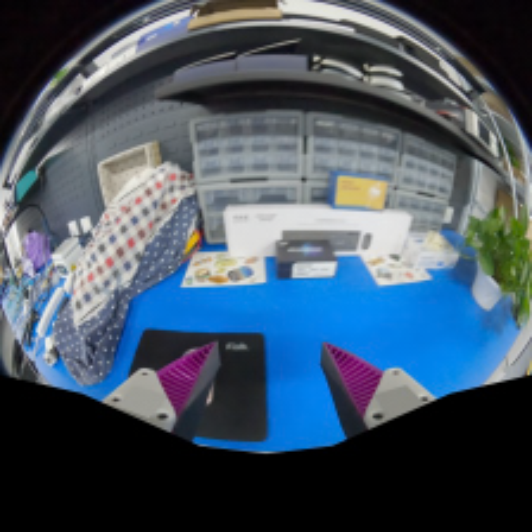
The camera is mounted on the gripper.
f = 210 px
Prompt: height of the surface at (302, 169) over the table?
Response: 23.2 cm.

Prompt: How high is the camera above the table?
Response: 33.4 cm.

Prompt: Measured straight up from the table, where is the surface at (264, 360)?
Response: 0.0 cm.

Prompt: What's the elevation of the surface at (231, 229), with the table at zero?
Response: 9.2 cm.

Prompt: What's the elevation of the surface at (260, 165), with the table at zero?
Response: 24.3 cm.

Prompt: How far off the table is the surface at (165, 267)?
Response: 4.0 cm.

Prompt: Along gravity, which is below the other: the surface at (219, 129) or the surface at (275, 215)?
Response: The surface at (275, 215).

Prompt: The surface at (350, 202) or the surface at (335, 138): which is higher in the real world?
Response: The surface at (335, 138).

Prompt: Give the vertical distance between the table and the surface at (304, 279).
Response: 0.0 cm.

